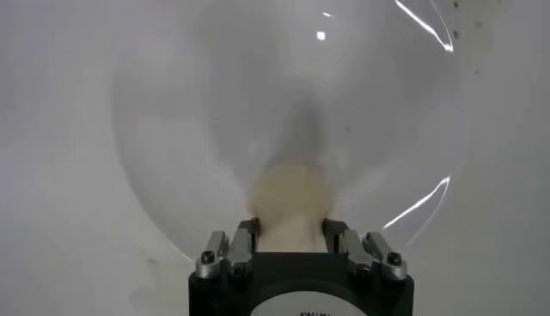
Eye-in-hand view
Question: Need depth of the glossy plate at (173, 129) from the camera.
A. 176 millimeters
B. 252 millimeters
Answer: B.

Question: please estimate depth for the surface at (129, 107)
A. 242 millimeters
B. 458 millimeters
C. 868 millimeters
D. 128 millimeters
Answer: A.

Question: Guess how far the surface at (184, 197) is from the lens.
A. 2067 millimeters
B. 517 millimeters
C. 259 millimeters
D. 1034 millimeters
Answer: C.

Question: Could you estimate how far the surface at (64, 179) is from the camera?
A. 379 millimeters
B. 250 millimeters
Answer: B.

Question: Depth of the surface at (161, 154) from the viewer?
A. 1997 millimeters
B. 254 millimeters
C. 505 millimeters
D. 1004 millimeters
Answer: B.

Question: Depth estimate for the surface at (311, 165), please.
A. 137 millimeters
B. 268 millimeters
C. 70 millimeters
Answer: B.

